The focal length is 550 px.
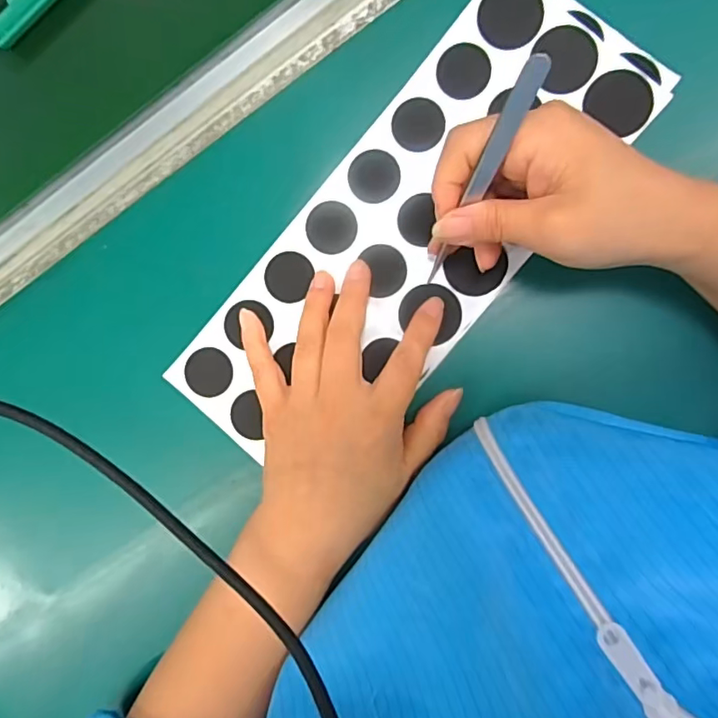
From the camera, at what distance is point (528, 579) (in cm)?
23.0

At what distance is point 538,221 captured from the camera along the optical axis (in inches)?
9.32

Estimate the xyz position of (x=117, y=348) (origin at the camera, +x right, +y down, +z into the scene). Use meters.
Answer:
(-0.149, -0.006, 0.342)

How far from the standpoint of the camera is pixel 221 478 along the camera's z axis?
332 millimetres

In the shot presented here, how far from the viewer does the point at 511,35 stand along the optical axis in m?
0.297

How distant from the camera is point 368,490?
0.279 meters

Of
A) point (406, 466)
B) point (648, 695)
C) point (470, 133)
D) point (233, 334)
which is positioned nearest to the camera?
point (648, 695)

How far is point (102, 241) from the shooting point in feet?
1.109

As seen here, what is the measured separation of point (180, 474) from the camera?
1.108 ft

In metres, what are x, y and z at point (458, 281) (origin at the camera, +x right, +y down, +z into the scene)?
(0.056, -0.044, 0.309)

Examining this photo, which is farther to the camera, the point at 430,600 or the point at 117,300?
the point at 117,300

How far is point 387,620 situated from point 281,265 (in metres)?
0.197

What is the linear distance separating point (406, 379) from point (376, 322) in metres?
0.045

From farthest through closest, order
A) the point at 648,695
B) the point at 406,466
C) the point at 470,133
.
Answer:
the point at 406,466
the point at 470,133
the point at 648,695

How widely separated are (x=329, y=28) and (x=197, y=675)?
36.0cm

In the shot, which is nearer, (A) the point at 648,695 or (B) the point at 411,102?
(A) the point at 648,695

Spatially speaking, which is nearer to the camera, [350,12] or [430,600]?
[430,600]

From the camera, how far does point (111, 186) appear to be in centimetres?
33.7

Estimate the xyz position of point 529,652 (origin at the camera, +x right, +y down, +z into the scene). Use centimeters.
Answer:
(6.7, 11.5, 21.8)

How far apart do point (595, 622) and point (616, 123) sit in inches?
9.74

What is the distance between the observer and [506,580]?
0.236 meters

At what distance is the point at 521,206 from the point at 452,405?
0.367 ft

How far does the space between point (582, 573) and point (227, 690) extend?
7.37 inches
